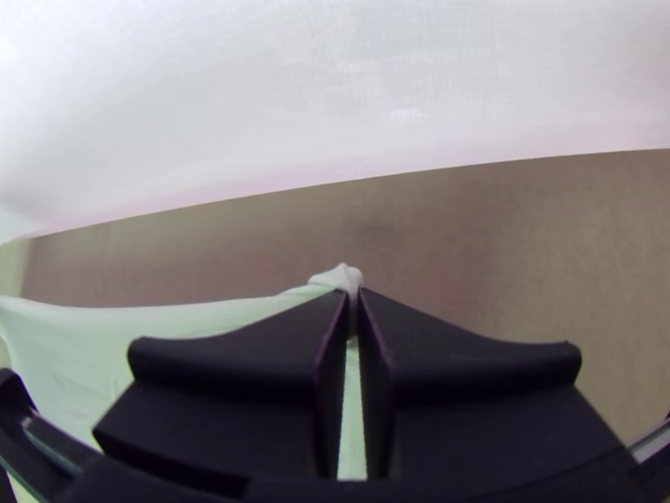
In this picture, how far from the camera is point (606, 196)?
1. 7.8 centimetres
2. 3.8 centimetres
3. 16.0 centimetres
3
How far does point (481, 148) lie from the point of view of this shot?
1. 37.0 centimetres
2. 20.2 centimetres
2
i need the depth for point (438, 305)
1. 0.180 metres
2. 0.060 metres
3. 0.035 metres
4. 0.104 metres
1
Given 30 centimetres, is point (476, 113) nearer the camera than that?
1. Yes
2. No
1
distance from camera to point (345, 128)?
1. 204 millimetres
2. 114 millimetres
1
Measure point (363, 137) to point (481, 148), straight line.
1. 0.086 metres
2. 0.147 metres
1
